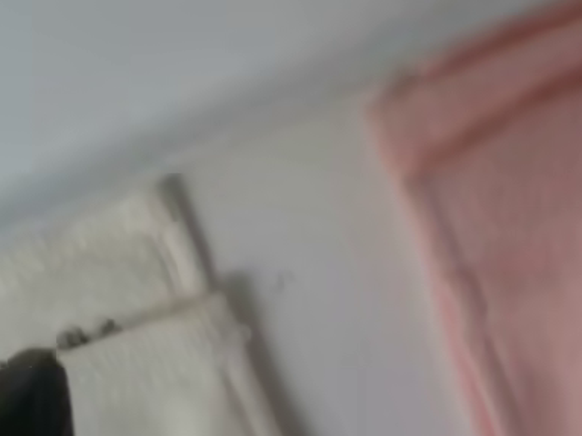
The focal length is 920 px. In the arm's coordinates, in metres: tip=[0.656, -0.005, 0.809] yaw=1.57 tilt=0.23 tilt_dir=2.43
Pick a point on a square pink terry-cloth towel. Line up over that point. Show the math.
Square pink terry-cloth towel: at (541, 148)
Where the gripper would land: (301, 239)
Error right in the picture ≈ 0.048 m
Error up in the picture ≈ 0.018 m
Picture right, in the arm's axes = (cos(yaw), sin(yaw)) = (cos(1.57), sin(1.57)) = (0.001, 1.000)
Picture up, in the arm's axes = (-sin(yaw), cos(yaw)) = (-1.000, 0.001)
Move = error right * picture right + error up * picture up = 0.048 * (0.001, 1.000) + 0.018 * (-1.000, 0.001) = (-0.018, 0.048) m
Goal = tip + move = (0.656, -0.005) + (-0.018, 0.048) = (0.638, 0.043) m
Length of the move = sqrt((-0.018)^2 + 0.048^2) = 0.051 m
Lined up before moving (within 0.02 m)? 0.051 >= 0.02, so no
